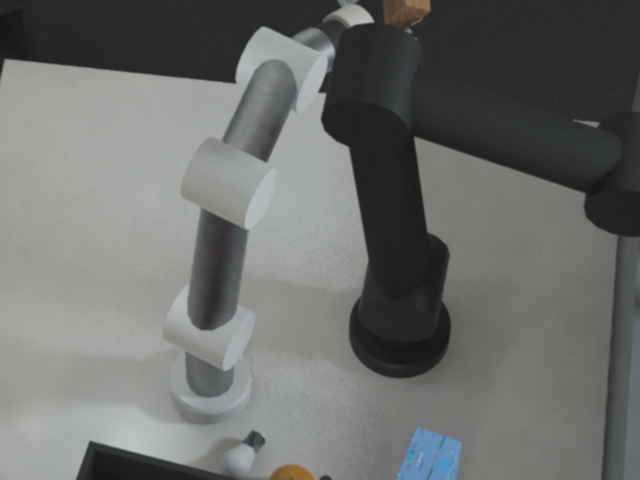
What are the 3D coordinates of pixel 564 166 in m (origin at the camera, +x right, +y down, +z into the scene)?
(0.295, -0.089, 3.311)

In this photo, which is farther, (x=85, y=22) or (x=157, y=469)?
(x=85, y=22)

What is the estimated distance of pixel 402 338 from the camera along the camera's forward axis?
3.67m

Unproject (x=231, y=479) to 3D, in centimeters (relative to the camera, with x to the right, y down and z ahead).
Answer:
(-11.4, 30.7, 352.4)

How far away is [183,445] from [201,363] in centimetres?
14.1

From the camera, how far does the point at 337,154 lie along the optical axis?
12.895 feet

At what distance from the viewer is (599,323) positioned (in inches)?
149.40

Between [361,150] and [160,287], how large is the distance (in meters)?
0.57

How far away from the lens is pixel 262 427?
3699 millimetres

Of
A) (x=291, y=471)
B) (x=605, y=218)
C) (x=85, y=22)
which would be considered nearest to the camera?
(x=605, y=218)

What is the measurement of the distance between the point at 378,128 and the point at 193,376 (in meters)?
0.56

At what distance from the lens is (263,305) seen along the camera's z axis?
12.459 feet

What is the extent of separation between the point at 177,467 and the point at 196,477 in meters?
0.03

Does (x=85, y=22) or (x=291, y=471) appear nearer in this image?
(x=291, y=471)

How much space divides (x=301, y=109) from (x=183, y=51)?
1.20 m

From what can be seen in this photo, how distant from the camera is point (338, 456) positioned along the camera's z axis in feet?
12.07

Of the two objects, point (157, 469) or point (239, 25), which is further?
point (239, 25)

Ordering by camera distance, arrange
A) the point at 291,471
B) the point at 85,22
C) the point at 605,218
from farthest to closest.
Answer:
the point at 85,22, the point at 291,471, the point at 605,218

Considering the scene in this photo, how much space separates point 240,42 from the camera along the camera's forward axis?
4.78 metres

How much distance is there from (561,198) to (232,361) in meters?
0.60

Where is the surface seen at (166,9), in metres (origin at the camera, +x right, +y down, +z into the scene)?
(-0.269, -0.404, 4.808)

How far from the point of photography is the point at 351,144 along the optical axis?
3.29 meters

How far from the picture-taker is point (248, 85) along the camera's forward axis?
352.8cm
